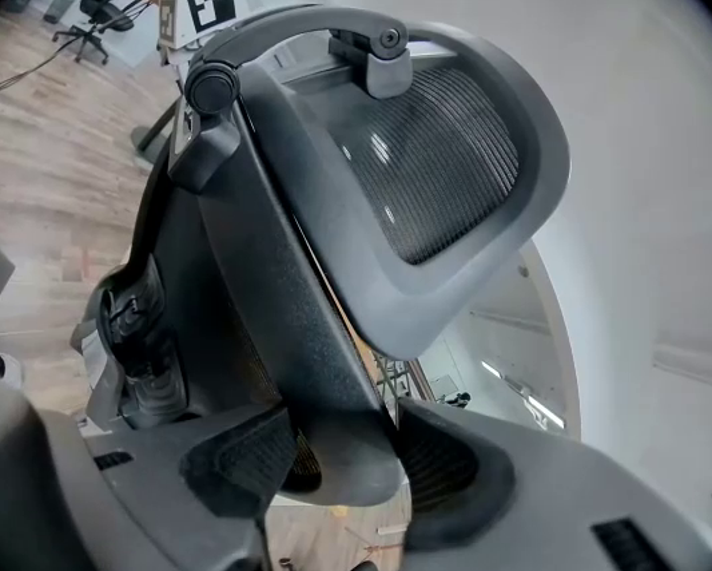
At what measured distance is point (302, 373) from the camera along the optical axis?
0.077 meters

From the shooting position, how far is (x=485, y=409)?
4.208m

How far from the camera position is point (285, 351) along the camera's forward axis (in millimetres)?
78

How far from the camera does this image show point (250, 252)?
75 mm

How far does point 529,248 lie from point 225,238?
1.871m

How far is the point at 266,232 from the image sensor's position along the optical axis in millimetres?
72

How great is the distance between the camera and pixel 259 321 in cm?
7.8

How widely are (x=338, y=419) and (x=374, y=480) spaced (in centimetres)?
4.2

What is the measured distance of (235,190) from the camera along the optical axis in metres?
0.070

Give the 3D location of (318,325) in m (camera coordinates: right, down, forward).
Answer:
(-0.014, 0.015, 0.076)

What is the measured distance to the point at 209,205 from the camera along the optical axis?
7.3cm

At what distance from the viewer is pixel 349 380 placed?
0.077 meters

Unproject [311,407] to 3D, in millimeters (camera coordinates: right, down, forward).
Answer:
(-19, 53, 78)

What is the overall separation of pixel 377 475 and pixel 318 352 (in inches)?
2.80

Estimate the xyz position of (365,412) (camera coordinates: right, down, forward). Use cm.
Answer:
(0.4, 5.5, 7.7)
